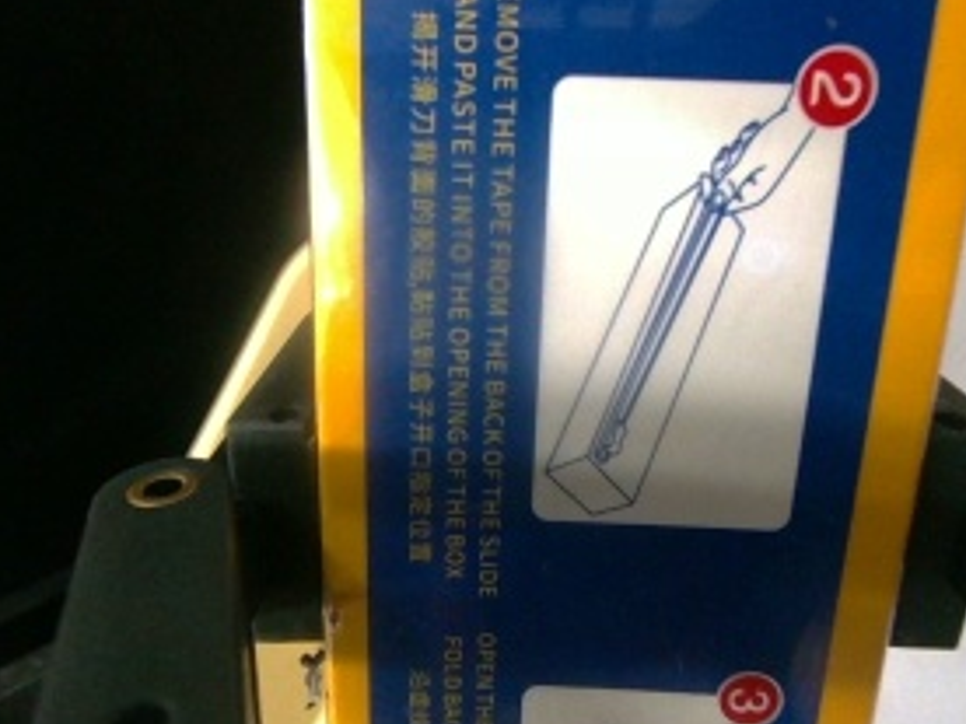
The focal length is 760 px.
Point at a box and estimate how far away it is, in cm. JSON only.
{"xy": [649, 92], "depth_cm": 6.4}
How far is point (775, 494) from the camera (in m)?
0.07
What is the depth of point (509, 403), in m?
0.07
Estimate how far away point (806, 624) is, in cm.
7.5
